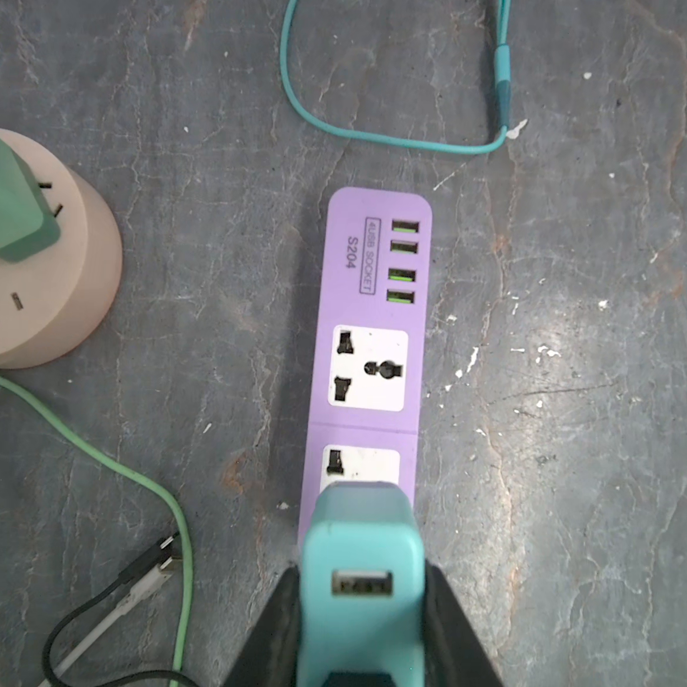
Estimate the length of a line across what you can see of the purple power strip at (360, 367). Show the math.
Physical size ≈ 4.8 cm
Edges: (313, 363), (422, 373)
Size in the image = √((422 - 313)² + (373 - 363)²) = 109 px
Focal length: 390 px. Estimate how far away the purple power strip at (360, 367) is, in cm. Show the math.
Distance from the camera = focal length × physical size / size in the image = 390 × 4.8 / 109 = 17.2 cm
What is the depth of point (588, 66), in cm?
23.0
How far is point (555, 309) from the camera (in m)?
0.214
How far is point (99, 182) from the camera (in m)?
0.209
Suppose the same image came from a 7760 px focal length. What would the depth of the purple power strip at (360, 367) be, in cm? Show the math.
Distance from the camera = focal length × physical size / size in the image = 7760 × 4.8 / 109 = 341.7 cm
